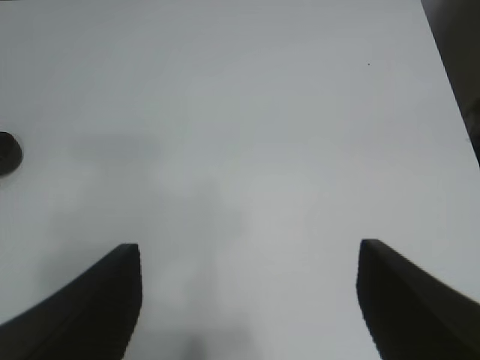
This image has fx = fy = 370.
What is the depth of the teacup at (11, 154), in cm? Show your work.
True span ≈ 3.9 cm
Opposite edges: (11, 134), (11, 172)
Span in pixels = 172 − 134 = 38 px
Distance = focal length × true span ÷ span in pixels = 370 × 3.9 ÷ 38 = 38.0 cm
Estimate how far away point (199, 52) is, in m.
0.48
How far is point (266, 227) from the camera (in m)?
0.36
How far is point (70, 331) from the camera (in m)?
0.08
